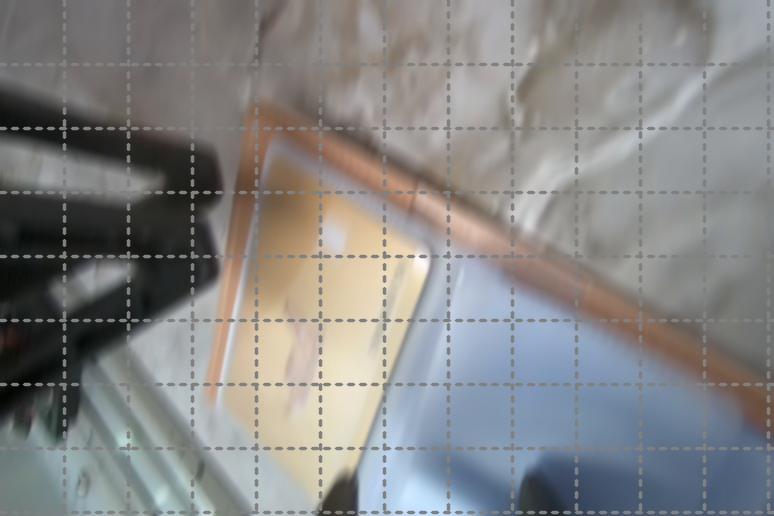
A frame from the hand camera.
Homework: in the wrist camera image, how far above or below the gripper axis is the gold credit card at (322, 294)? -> 0.9 in up.
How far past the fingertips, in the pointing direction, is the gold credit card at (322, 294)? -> Roughly 1.6 in.
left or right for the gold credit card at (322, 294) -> Left.
